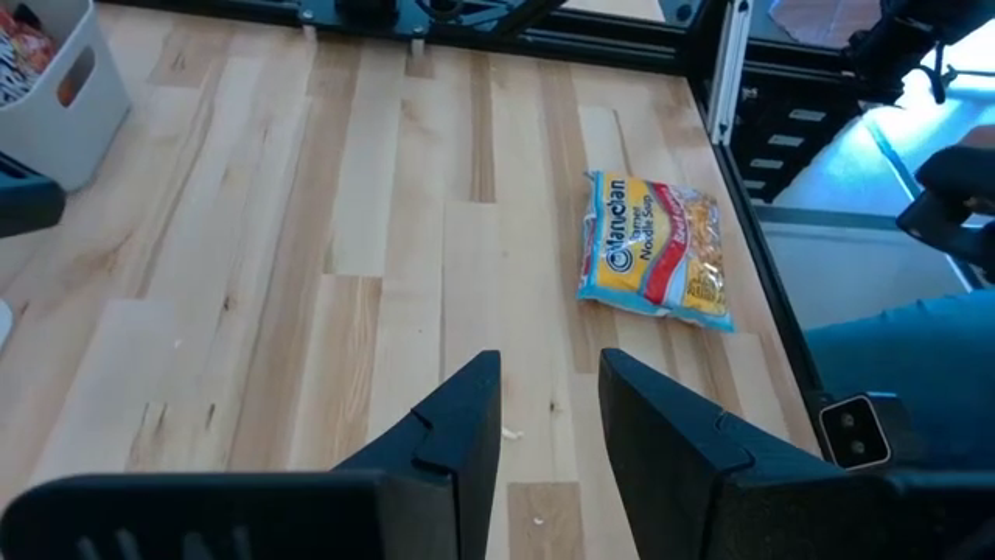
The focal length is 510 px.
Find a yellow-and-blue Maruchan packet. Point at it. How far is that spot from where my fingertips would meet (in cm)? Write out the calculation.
Where the fingertips would meet: at (549, 373), depth ≈ 11.0 cm
Yellow-and-blue Maruchan packet: at (650, 273), depth ≈ 37.5 cm
Forward = object depth - fingertip depth = 37.5 - 11.0 = 26.5 cm
Right of the fingertips ≈ 10.0 cm
Down from the fingertips ≈ -2.8 cm
Total distance = √(forward² + right² + down²) = √(26.5² + 10.0² + (-2.8)²) = 28.5 cm
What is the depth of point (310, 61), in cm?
49.3
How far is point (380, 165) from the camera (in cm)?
43.7
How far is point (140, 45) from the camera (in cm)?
46.7
